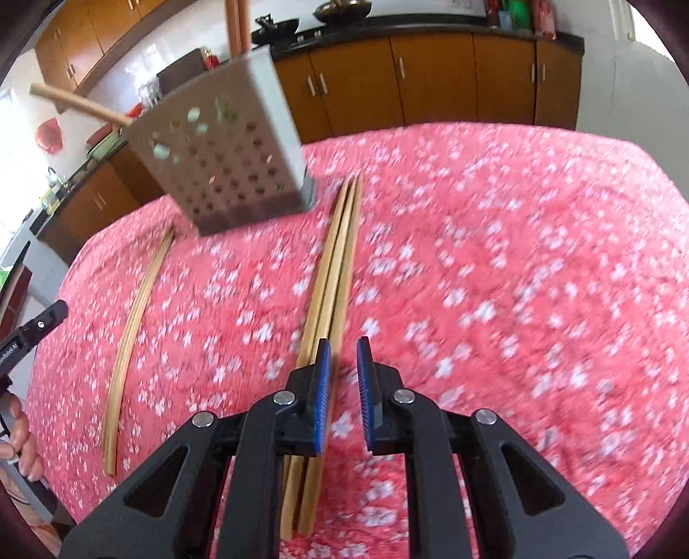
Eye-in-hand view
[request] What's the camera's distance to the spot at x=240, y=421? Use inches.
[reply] 2.7 in or so.
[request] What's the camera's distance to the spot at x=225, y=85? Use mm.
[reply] Its depth is about 127 mm.
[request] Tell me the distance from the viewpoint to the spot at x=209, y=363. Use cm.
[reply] The spot at x=209, y=363 sits about 15.2 cm away.
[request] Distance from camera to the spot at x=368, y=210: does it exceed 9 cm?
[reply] Yes
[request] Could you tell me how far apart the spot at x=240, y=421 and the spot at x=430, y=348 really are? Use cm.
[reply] Looks like 9.8 cm.
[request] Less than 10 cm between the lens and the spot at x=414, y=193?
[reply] No
